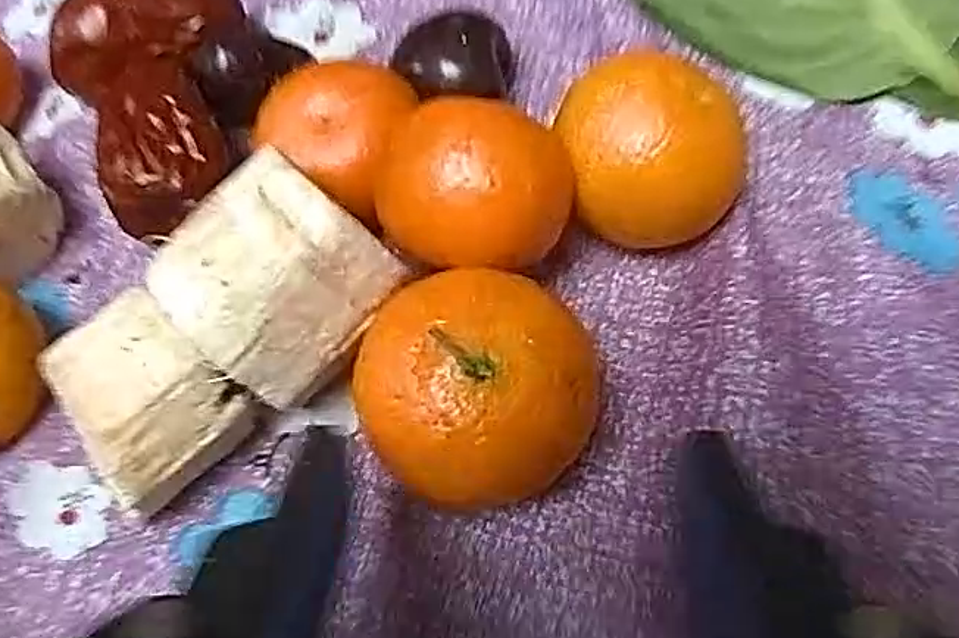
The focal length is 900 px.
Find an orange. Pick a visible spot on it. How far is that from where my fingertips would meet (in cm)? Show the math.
Where the fingertips would meet: at (517, 465), depth ≈ 12.9 cm
Orange: at (477, 385), depth ≈ 12.2 cm
Forward = object depth - fingertip depth = 12.2 - 12.9 = -0.7 cm
Right of the fingertips ≈ -0.6 cm
Down from the fingertips ≈ -1.3 cm
Straight-line distance = √(forward² + right² + down²) = √((-0.7)² + (-0.6)² + (-1.3)²) = 1.6 cm
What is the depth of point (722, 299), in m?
0.158
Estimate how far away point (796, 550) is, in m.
0.090
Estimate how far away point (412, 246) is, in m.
0.148
